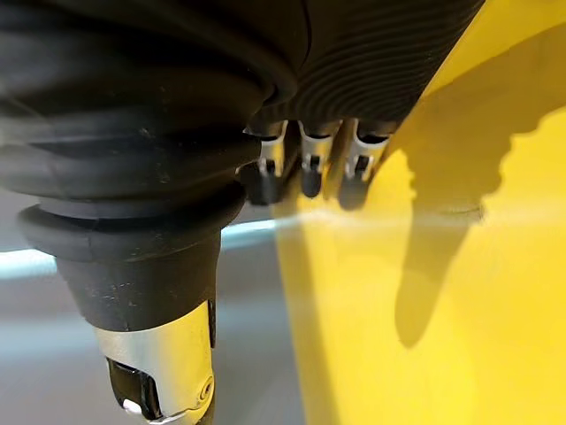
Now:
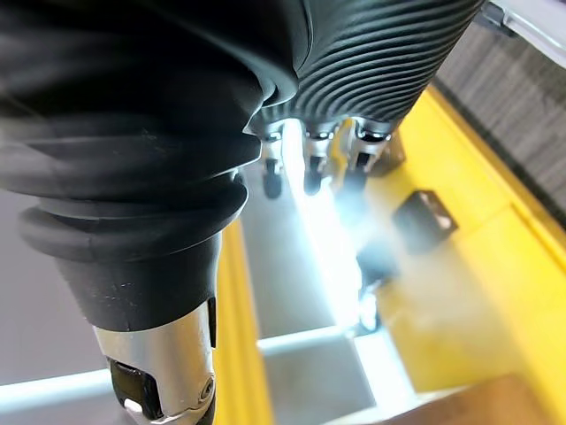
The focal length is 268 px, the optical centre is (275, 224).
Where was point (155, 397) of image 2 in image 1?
on the gripper
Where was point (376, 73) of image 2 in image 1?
on the gripper
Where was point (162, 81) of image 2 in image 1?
on the gripper
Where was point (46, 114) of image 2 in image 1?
on the gripper
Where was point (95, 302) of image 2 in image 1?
on the gripper
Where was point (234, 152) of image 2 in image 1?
on the gripper
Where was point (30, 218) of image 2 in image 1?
on the gripper
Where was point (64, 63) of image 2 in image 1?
on the gripper
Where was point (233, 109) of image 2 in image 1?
on the gripper
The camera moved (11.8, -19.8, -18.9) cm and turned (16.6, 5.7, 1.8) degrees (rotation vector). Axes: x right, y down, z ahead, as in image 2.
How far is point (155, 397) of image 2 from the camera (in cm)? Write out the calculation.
Same point in image 1: it moves with the camera, so can't triangulate
Estimated depth ≈ 7.5 cm
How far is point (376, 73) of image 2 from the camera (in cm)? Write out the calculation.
Same point in image 1: it moves with the camera, so can't triangulate
Estimated depth ≈ 7.2 cm
